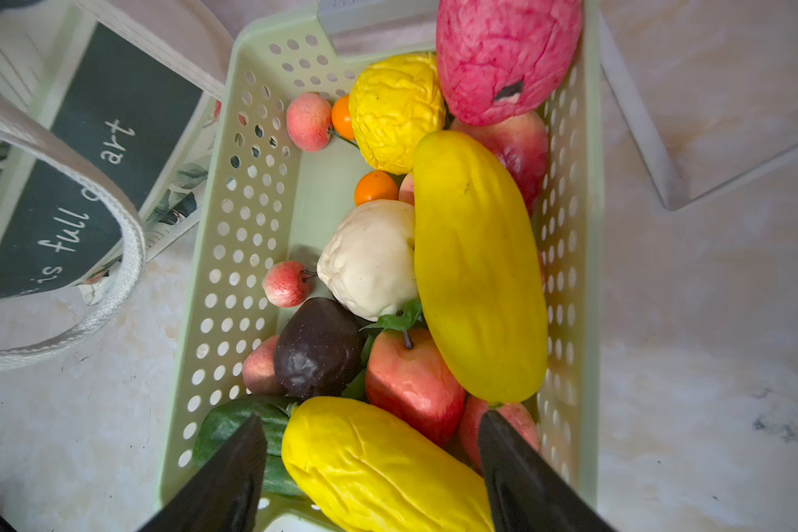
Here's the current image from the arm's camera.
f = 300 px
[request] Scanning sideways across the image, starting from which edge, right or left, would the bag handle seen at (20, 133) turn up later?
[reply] right
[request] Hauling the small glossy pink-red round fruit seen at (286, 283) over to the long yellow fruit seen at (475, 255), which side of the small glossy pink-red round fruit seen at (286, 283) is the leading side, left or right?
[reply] right
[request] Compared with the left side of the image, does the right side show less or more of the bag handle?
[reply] less
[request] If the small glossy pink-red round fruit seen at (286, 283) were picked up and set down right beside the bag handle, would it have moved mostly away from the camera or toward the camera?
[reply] toward the camera
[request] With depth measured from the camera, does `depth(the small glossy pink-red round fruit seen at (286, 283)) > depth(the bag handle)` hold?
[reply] yes
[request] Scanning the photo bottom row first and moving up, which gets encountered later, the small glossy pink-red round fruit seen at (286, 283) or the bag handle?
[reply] the bag handle
